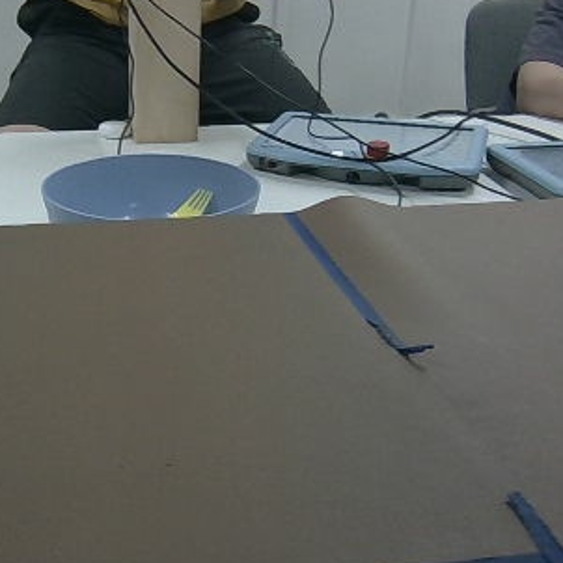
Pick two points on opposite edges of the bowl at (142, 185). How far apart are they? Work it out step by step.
Real size ≈ 19.7 cm
Edges: (41, 191), (257, 180)
Apparent size = √((257 − 41)² + (191 − 180)²) = 216 px
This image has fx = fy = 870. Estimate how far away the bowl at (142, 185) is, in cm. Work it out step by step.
Distance from the camera = focal length × real size / apparent size = 870 × 19.7 / 216 = 79.3 cm
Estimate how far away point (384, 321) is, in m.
0.523
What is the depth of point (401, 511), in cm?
36.5
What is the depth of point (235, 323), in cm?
52.1
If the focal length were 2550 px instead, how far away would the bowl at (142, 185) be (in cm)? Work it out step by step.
Distance from the camera = focal length × real size / apparent size = 2550 × 19.7 / 216 = 232.6 cm
